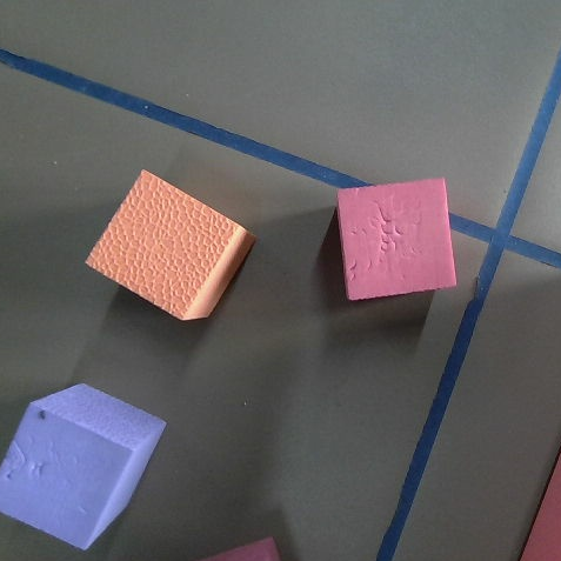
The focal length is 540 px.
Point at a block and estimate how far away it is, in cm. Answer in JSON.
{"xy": [81, 447], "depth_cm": 28.8}
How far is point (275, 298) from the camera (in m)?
0.35
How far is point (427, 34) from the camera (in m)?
0.36
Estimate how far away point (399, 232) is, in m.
0.30
